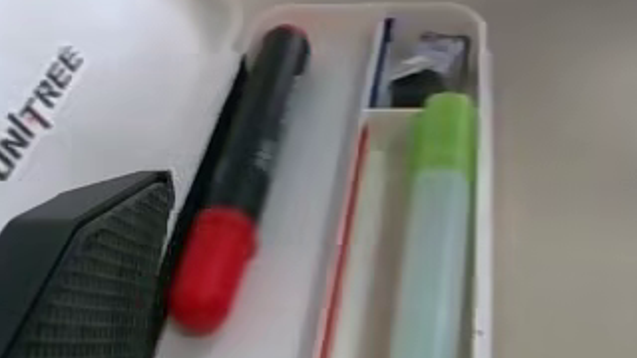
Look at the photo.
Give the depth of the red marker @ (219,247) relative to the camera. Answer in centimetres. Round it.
22 cm.
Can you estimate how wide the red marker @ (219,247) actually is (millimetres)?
16 mm.
